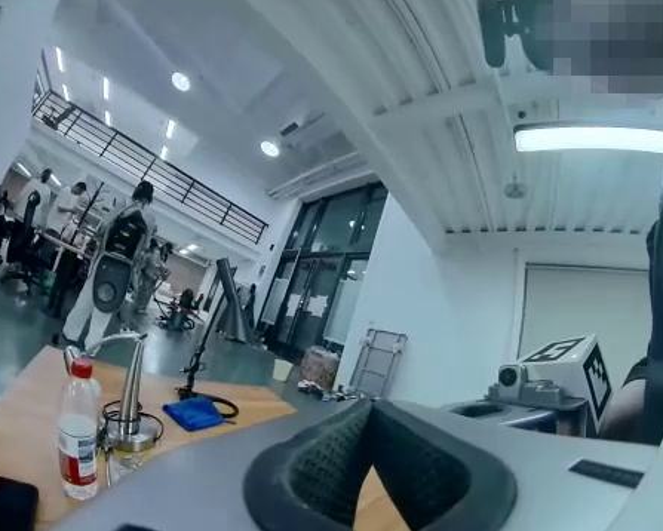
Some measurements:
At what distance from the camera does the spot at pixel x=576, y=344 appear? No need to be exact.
About 12 centimeters.
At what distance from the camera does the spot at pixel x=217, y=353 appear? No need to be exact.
About 326 centimeters.
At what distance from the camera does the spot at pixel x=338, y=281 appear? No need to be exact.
About 431 centimeters.
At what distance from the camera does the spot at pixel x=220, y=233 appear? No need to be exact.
About 545 centimeters.
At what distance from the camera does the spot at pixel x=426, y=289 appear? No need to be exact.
About 283 centimeters.
